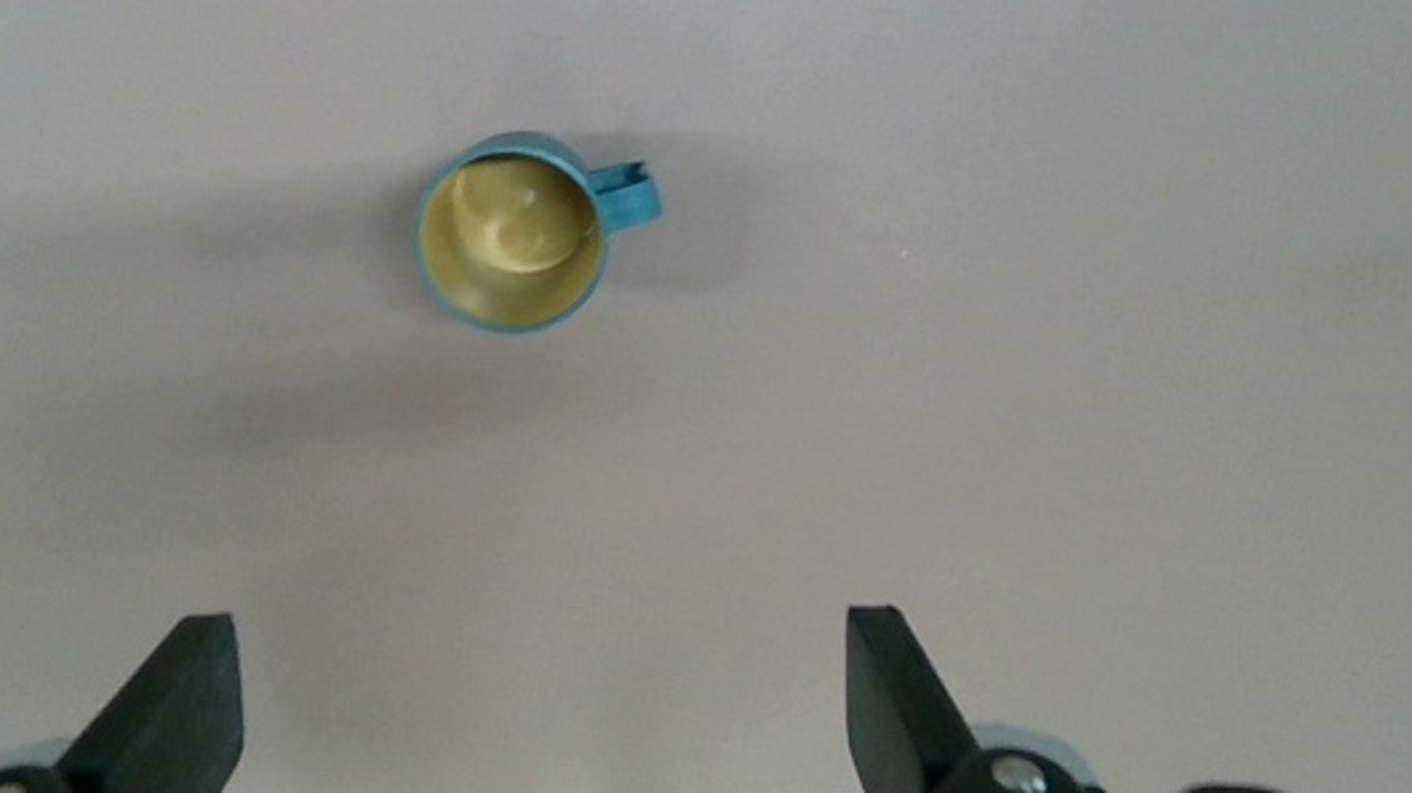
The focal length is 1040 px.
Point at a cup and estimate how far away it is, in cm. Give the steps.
Location: (519, 220)
Opposite edges: (451, 310), (578, 159)
Apparent size = √((578 - 451)² + (310 - 159)²) = 197 px
Real size ≈ 9.4 cm
Depth = focal length · real size / apparent size = 1040 · 9.4 / 197 = 49.6 cm
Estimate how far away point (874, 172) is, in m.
0.531
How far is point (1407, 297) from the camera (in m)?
0.549
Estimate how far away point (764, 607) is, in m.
0.586
